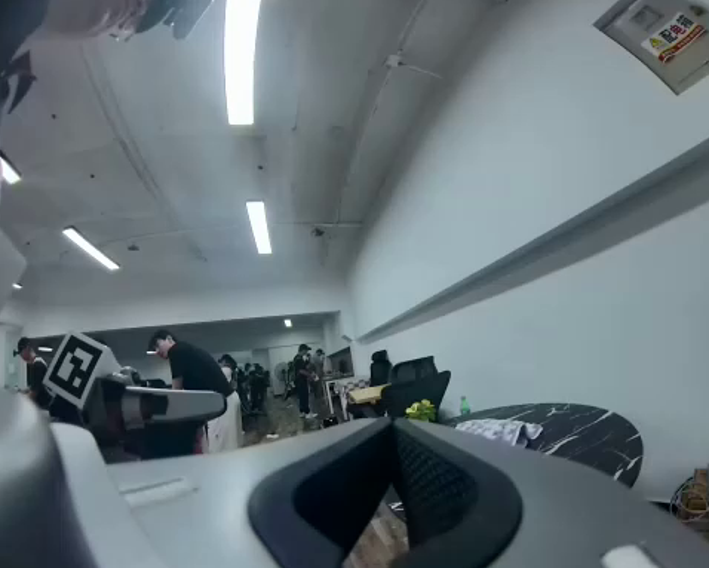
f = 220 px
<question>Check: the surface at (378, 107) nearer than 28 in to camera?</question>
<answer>no</answer>
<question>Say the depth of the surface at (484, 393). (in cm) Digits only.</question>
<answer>132.0</answer>
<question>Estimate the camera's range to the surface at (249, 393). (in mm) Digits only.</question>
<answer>4387</answer>
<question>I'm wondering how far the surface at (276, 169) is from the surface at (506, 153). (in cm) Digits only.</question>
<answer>248.0</answer>
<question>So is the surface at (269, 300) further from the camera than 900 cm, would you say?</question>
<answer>no</answer>
